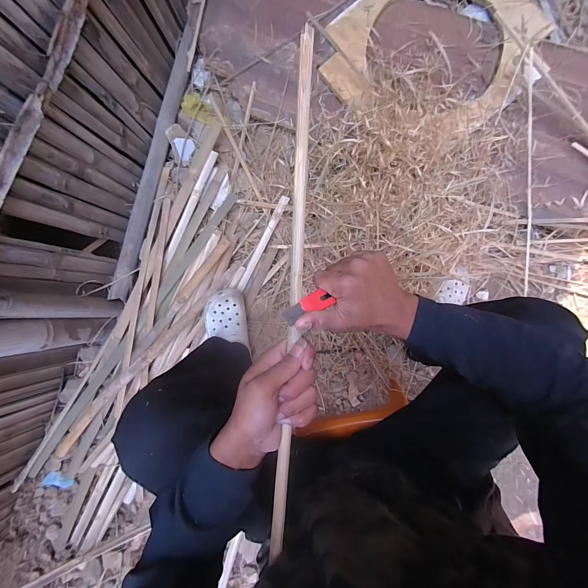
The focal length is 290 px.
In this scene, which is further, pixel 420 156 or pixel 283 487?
pixel 420 156

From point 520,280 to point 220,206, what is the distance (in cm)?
79.6

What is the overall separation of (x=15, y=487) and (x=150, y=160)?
88.2 cm

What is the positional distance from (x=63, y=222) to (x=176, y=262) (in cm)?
24.3

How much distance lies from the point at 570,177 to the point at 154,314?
1.069 meters

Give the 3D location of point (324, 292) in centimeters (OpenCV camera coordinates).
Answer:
(3.2, -0.2, 31.1)

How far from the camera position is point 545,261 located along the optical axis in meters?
0.736

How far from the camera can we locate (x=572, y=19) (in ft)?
2.370

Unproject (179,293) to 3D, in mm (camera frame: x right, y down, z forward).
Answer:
(-293, -2, 751)

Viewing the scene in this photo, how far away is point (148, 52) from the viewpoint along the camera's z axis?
721 millimetres

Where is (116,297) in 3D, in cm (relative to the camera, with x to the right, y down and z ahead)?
(-45.6, 0.9, 75.1)

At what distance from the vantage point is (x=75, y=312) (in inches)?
25.82

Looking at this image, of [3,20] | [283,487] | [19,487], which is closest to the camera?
[283,487]

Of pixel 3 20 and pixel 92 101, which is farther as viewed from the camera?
pixel 92 101

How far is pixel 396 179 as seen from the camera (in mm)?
639

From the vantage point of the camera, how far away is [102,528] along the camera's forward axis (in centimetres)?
74.8

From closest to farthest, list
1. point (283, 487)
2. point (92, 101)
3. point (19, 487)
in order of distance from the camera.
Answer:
point (283, 487), point (92, 101), point (19, 487)

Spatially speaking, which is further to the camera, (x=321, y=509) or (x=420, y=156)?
(x=420, y=156)

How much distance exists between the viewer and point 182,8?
78.4 centimetres

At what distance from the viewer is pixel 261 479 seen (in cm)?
32.2

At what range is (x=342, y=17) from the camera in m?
0.740

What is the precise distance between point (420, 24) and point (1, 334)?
45.53 inches

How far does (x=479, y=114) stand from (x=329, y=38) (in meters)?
0.413
